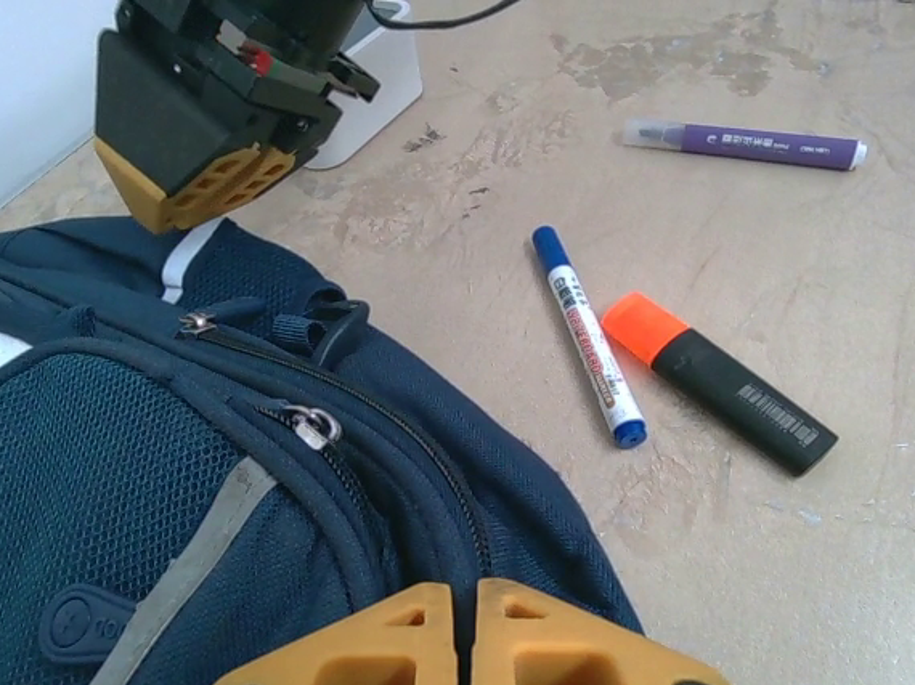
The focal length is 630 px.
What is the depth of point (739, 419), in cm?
25.0
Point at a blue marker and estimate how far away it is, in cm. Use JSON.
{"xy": [589, 336], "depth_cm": 28.3}
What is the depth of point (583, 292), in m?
0.302
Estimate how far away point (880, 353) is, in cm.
27.3
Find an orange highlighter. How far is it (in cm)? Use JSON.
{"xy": [719, 384], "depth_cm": 25.6}
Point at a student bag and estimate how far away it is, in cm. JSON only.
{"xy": [143, 483], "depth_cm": 13.1}
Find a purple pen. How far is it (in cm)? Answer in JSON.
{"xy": [747, 145], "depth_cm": 36.2}
